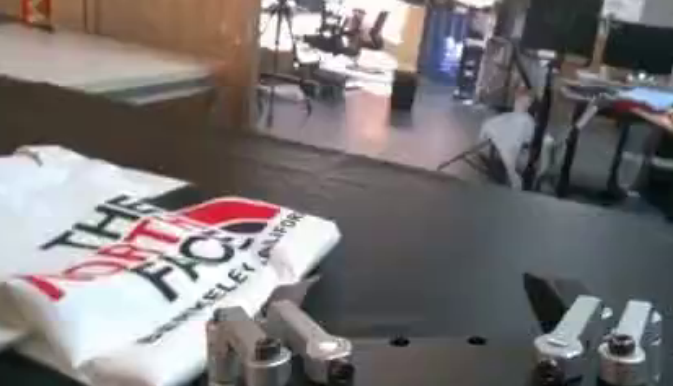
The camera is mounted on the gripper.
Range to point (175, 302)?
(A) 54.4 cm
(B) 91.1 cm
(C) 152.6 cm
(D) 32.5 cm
D
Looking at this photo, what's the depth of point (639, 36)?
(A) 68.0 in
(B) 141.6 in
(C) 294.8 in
B
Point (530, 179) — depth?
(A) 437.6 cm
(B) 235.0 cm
B
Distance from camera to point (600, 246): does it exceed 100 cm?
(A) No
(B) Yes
A
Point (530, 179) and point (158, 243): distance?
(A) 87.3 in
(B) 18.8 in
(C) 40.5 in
A
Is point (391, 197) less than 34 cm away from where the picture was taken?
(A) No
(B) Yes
A
